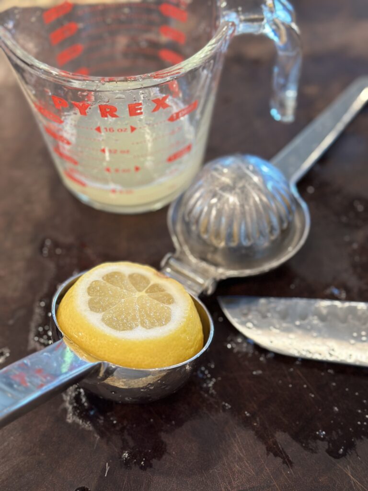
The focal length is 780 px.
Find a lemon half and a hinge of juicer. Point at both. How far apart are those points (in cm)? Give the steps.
Lemon half: at (131, 317), depth ~ 30.8 cm
Hinge of juicer: at (188, 274), depth ~ 35.4 cm
Difference across the image ~ 2.7 cm
Depth difference = 35.4 - 30.8 = 4.6 cm
Total distance = sqrt(difference across the image**2 + depth difference**2) = sqrt(2.7**2 + 4.6**2) = 5.3 cm
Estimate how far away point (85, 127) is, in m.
0.35
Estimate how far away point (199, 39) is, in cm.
40.4
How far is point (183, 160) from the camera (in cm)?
38.0
